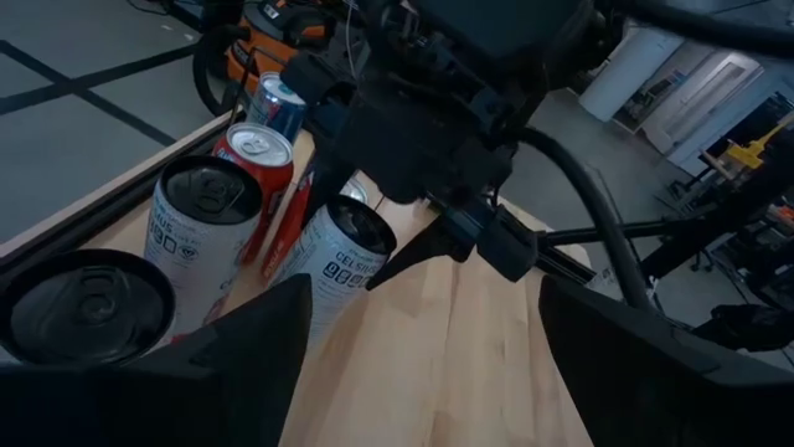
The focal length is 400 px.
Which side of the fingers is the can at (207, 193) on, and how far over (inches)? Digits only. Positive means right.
-4.6
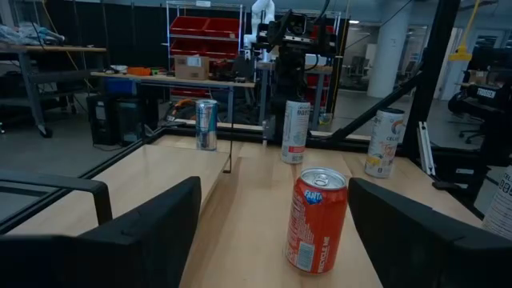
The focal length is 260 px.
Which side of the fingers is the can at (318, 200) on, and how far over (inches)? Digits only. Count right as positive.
2.2
